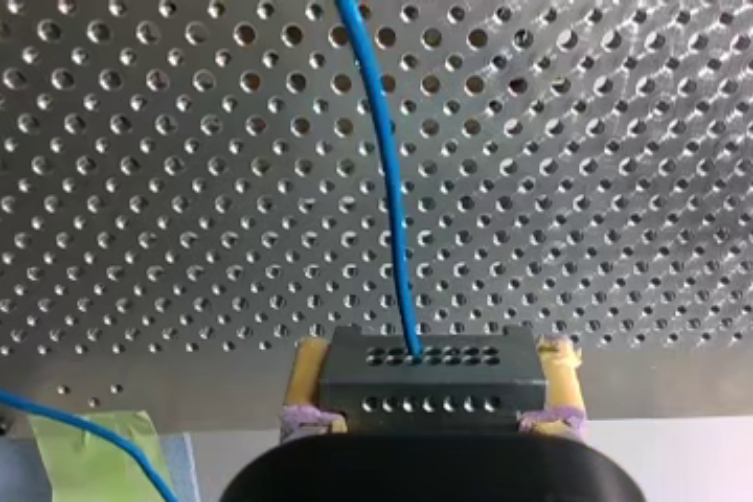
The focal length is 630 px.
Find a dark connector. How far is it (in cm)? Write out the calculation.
Pixel: (421, 379)
Edge pixels: (321, 378), (542, 378)
Size in pixels = 542 − 321 = 221 px
Real size ≈ 3.5 cm
Depth = focal length × real size ÷ size in pixels = 630 × 3.5 ÷ 221 = 10.0 cm
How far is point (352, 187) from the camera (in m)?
0.31
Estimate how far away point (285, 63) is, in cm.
27.6
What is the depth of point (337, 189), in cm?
30.8
